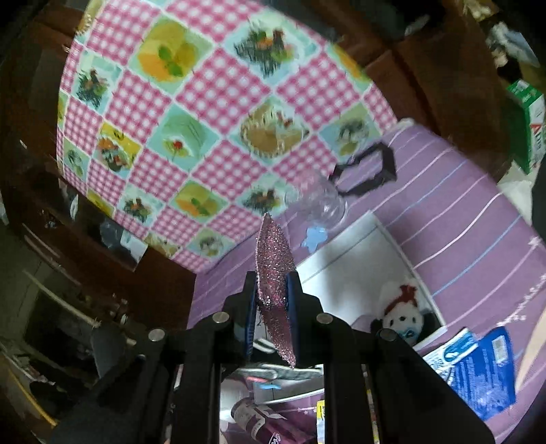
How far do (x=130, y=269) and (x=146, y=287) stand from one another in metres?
0.142

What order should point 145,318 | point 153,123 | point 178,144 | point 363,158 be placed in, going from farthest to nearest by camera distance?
point 145,318 > point 363,158 > point 178,144 > point 153,123

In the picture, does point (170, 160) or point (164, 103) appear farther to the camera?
point (170, 160)

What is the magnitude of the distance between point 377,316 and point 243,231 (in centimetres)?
44.4

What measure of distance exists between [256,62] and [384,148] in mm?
274

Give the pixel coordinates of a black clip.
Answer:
(372, 171)

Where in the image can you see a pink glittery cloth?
[273, 260]

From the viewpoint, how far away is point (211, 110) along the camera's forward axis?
0.315m

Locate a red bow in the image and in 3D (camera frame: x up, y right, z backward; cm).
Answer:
(407, 294), at (-7.1, 14.2, -17.5)

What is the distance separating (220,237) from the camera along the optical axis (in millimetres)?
597

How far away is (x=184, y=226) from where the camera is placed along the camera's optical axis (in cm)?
55.3

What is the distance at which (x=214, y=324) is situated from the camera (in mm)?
73

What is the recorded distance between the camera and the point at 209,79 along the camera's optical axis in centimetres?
27.1

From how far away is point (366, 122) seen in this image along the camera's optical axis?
0.366 metres

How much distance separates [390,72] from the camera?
294 mm

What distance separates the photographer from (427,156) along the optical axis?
10.46 inches

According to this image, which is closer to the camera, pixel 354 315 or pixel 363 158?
pixel 354 315

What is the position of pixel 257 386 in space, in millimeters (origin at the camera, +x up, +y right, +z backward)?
(-240, -20, -245)

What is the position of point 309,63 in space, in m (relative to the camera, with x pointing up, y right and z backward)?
(0.270, 0.065, -0.270)

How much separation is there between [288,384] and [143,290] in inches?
36.86

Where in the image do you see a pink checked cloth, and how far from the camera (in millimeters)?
(218, 102), 307 millimeters
